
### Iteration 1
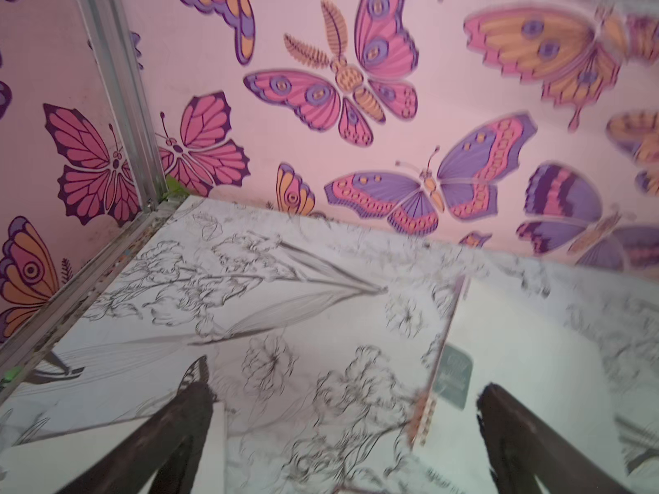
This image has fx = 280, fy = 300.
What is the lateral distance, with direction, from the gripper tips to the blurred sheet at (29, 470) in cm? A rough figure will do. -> Left: 22 centimeters

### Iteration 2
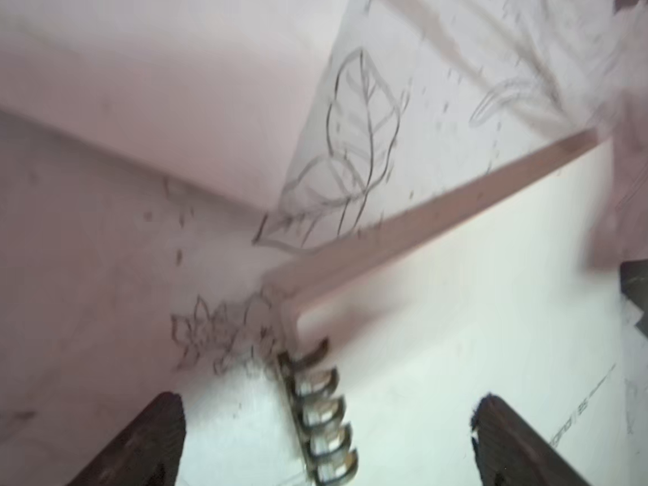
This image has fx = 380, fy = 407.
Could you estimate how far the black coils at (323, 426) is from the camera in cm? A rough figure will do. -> About 12 centimeters

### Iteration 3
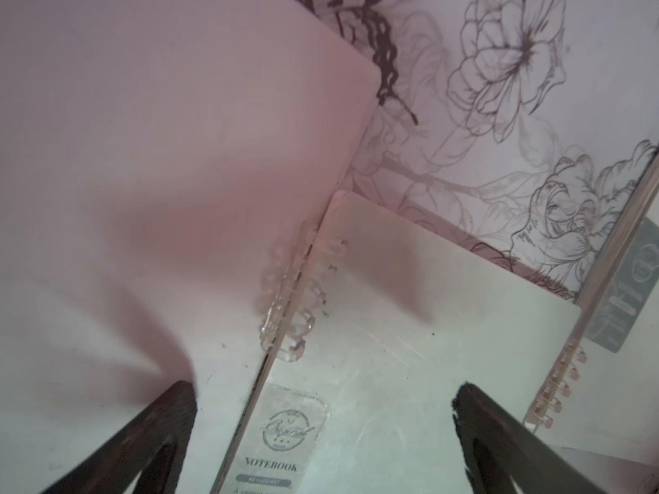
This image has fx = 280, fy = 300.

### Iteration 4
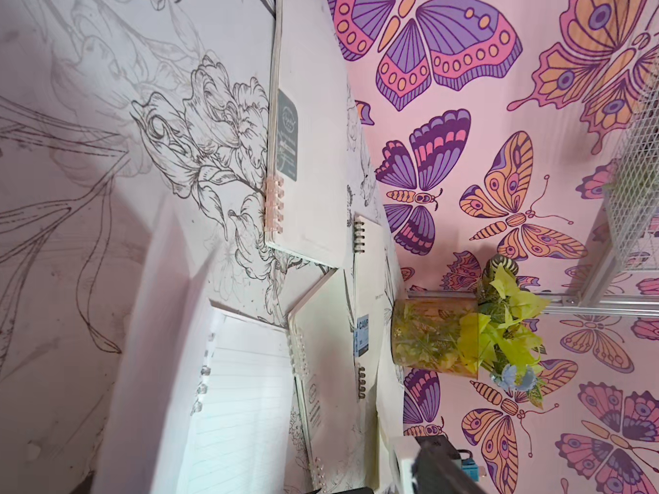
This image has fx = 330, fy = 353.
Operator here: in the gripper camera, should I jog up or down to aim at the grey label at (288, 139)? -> Up

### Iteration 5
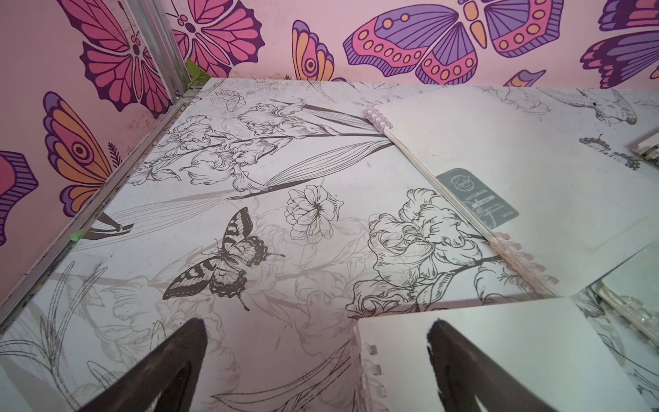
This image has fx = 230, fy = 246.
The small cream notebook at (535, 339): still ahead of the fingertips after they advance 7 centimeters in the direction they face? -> No
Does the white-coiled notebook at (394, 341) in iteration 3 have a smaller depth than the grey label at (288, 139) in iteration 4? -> Yes
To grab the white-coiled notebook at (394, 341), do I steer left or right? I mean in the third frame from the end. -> Right
